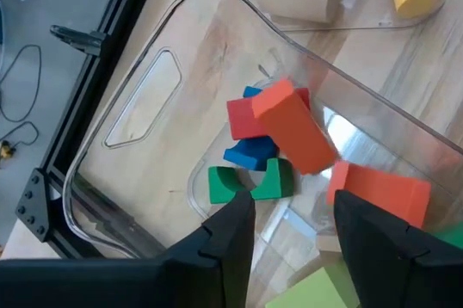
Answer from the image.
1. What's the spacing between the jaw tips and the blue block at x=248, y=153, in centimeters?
11.0cm from the fingertips.
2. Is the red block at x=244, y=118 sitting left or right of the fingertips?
Left!
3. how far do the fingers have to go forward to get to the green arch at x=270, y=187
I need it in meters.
The green arch at x=270, y=187: 0.092m.
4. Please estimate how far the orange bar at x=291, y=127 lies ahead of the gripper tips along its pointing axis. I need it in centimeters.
Approximately 9.5cm.
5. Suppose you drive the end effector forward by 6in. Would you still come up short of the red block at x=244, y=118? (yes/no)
no
